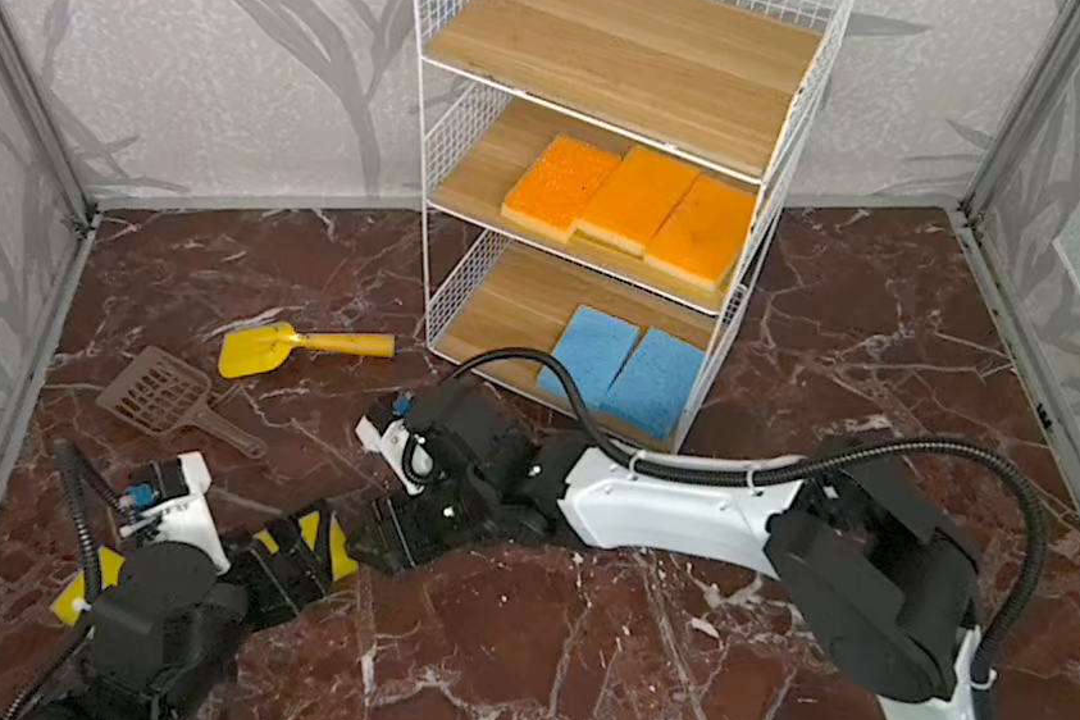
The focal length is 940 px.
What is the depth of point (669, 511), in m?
0.60
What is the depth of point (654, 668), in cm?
86.3
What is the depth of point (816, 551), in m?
0.51
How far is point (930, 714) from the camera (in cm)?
55.8
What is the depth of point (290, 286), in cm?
115.4
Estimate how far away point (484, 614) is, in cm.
89.4
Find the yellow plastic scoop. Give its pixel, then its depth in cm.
(255, 347), 107.7 cm
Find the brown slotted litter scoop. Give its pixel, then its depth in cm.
(156, 390), 105.4 cm
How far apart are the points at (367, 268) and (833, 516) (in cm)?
72.5
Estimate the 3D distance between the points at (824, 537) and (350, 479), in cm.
58.1
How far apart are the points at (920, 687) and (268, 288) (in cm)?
84.2
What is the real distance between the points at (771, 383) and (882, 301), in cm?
19.9
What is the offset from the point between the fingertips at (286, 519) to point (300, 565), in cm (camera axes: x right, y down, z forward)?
3.0, 1.0, -9.3
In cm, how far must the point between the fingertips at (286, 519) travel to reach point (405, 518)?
9.9
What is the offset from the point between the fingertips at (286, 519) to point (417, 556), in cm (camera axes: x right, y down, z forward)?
10.6, 3.6, 1.8
